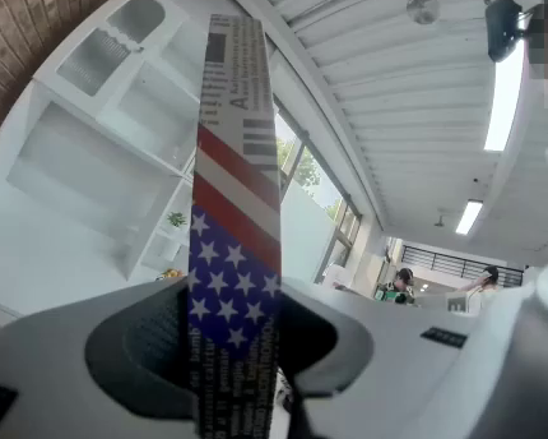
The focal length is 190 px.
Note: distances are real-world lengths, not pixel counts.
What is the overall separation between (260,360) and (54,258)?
3.604 ft

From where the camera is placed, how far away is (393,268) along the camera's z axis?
398.2 cm

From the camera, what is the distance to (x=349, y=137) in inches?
92.78

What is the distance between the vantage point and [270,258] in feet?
0.310

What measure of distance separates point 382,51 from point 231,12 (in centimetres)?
133.3

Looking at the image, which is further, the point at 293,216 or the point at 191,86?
the point at 293,216

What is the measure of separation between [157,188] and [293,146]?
5.971 ft

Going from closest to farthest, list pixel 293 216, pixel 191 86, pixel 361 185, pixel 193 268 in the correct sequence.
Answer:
pixel 193 268 < pixel 191 86 < pixel 293 216 < pixel 361 185

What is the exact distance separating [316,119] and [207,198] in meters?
2.278

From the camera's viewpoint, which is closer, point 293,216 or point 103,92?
point 103,92

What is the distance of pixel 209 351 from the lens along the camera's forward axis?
82mm

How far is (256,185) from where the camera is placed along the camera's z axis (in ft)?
0.311

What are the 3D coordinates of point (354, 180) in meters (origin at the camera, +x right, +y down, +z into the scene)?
(1.327, -0.592, 3.097)

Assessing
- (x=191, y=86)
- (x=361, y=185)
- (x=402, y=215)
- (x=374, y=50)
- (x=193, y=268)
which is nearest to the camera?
(x=193, y=268)

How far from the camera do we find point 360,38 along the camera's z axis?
121.2 cm

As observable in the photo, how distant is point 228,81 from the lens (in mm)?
92

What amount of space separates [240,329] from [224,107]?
0.114 m

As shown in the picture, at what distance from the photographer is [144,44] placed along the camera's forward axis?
1.406 feet

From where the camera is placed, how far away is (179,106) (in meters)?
0.754

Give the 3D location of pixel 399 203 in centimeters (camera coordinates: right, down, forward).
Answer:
(261.0, -24.7, 385.0)

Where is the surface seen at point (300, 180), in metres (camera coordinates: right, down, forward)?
(0.352, -0.502, 2.535)

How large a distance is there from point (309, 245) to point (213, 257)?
9.789ft

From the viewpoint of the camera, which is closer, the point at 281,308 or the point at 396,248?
the point at 281,308
